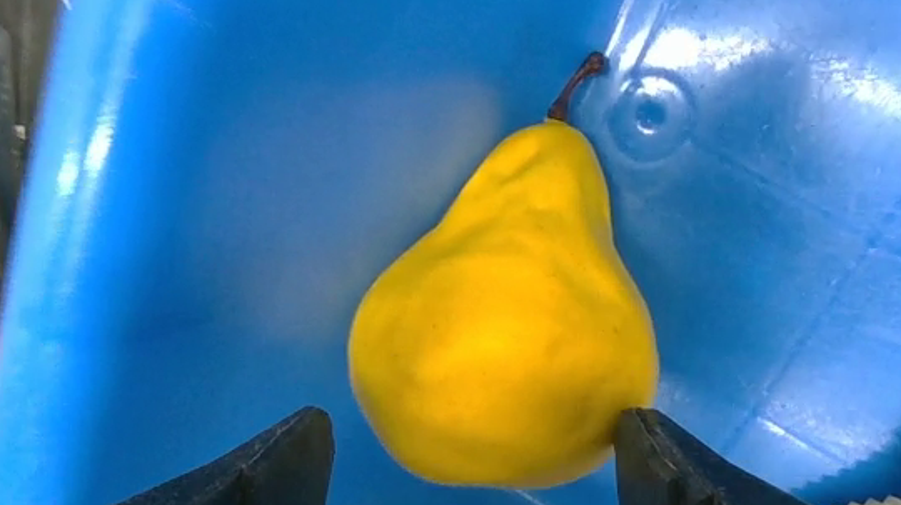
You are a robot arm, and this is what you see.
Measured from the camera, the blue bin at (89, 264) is 0.10 meters away.
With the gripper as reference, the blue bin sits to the left.
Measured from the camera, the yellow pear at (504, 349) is 0.14 meters away.
